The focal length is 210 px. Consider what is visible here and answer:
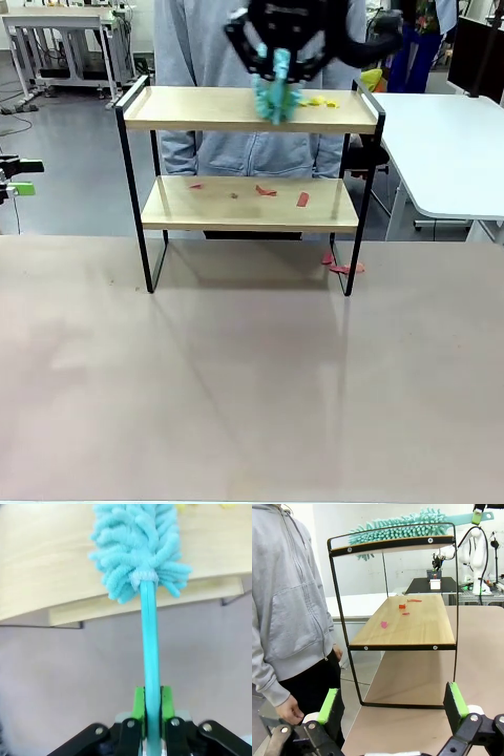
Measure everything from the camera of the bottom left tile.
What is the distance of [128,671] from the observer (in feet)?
1.859

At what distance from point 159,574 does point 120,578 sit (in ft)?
0.089

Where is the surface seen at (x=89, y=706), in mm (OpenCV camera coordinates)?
(-112, 227, 591)

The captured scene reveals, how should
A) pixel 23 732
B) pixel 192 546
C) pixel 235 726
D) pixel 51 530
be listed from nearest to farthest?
pixel 192 546 < pixel 51 530 < pixel 235 726 < pixel 23 732

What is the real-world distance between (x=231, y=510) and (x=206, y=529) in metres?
0.045

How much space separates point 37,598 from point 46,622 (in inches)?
15.81

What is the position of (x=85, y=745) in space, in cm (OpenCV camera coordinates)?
(-2.0, 5.5, 8.9)

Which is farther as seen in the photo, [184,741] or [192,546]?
[192,546]

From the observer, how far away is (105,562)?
0.142 metres

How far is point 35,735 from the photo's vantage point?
2.079 feet

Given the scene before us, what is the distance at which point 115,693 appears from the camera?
57.4 centimetres

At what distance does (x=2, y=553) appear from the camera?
256 mm

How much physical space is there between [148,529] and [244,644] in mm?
487

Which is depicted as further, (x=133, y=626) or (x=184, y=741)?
(x=133, y=626)

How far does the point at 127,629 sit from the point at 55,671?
0.260 m

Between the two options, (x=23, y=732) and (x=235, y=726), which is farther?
(x=23, y=732)

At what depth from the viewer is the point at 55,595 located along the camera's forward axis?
9.22 inches

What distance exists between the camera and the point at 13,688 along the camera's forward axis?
2.126 feet

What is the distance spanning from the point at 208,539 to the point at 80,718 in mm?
590

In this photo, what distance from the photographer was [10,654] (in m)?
0.648

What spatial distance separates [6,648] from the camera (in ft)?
2.141

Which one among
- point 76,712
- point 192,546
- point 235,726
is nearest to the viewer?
point 192,546

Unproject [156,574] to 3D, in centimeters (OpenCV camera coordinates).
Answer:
(2.0, -3.8, 13.8)
